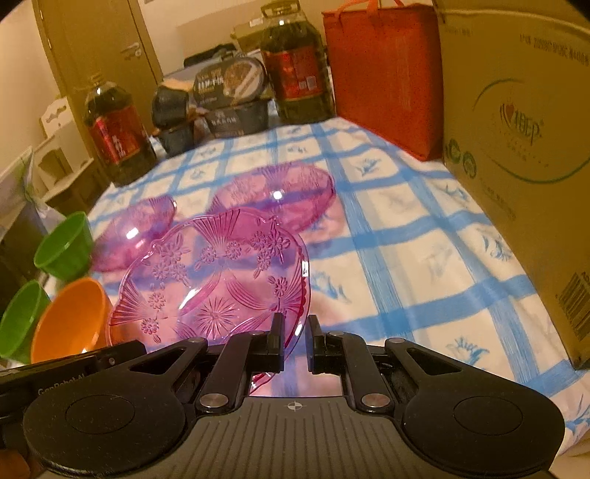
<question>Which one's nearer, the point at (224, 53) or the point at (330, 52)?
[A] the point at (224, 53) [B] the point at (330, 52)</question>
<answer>B</answer>
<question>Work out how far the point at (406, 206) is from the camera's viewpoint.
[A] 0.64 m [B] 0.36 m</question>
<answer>B</answer>
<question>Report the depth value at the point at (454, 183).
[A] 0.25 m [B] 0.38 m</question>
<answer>B</answer>
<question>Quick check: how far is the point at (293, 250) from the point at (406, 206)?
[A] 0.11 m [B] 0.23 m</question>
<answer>B</answer>
